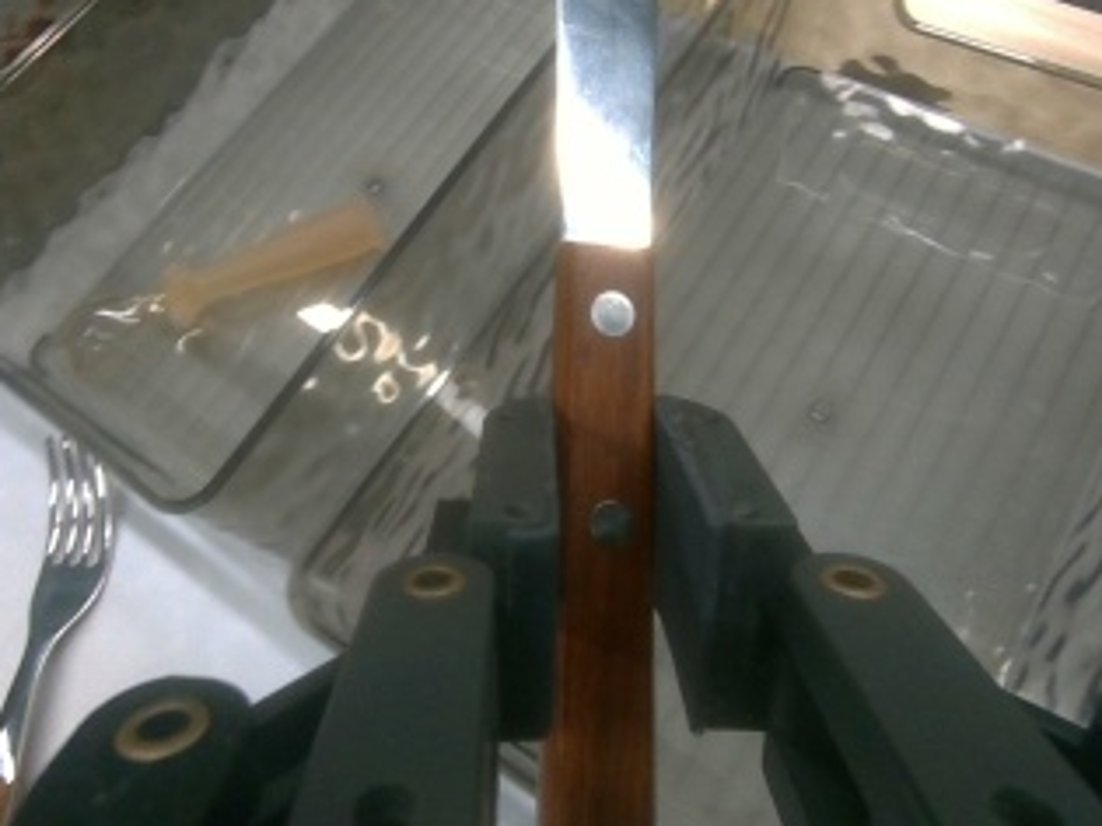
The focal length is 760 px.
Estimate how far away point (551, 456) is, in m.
0.082
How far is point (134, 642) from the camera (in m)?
0.239
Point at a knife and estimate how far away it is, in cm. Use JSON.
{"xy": [599, 407], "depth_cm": 8.5}
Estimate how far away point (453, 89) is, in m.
0.309
